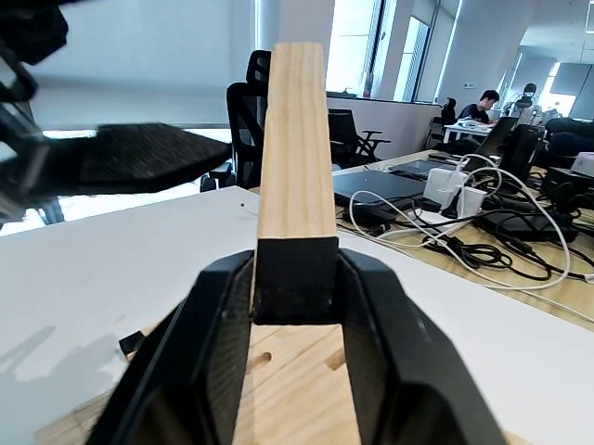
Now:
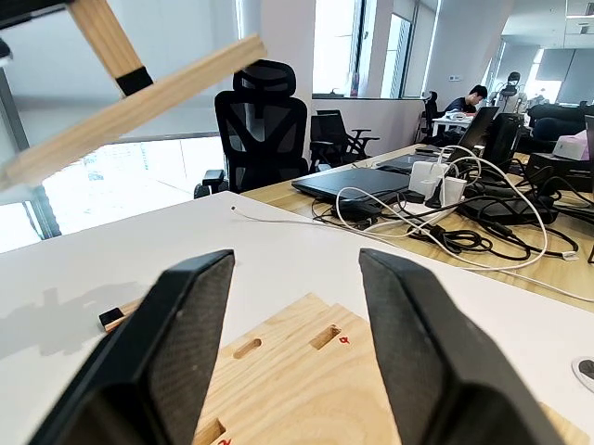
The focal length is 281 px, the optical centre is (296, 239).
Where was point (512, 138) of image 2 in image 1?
[531, 151]
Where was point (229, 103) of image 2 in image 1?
[241, 95]
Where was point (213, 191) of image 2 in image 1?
[221, 185]
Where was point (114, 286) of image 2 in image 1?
[115, 281]
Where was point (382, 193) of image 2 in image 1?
[396, 199]
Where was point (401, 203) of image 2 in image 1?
[416, 211]
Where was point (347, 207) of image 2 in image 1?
[360, 211]
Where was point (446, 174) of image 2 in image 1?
[465, 184]
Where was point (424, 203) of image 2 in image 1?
[440, 212]
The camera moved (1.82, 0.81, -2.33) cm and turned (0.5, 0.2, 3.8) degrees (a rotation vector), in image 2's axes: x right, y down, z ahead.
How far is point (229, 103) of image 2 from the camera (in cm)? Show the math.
In image 1: (241, 95)
Lens distortion: small
Without the rotation = (241, 95) rotated by (-0.5, -0.2, -3.8) degrees = (231, 102)
Disparity in x = 231 - 229 = 2 px, too small to triangulate
Depth ≈ 139.7 cm
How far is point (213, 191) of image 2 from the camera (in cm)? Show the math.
In image 1: (221, 185)
Lens distortion: small
Without the rotation = (221, 185) rotated by (-0.5, -0.2, -3.8) degrees = (217, 193)
Disparity in x = 217 - 213 = 4 px, too small to triangulate
Depth ≈ 124.3 cm
